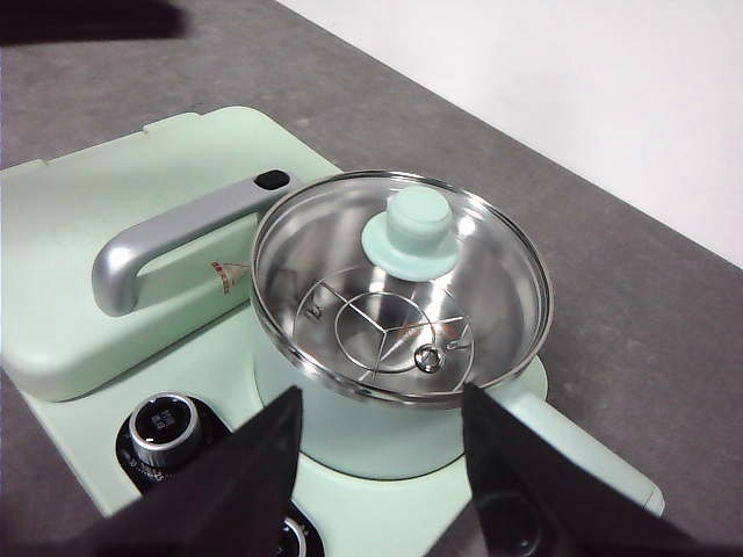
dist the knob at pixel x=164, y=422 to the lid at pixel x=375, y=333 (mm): 126
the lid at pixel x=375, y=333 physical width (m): 0.15
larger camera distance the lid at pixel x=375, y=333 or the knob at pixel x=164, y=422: lid
